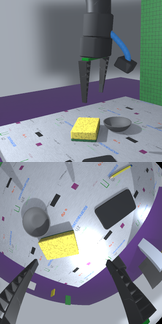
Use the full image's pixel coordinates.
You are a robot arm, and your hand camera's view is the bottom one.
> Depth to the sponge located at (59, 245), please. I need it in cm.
Depth: 19.8 cm.
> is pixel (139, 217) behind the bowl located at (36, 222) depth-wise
Yes
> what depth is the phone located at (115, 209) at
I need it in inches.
About 7.3 in.
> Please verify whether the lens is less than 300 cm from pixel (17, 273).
Yes
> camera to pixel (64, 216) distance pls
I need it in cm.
Somewhere near 18.9 cm.
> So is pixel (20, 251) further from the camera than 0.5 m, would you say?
No
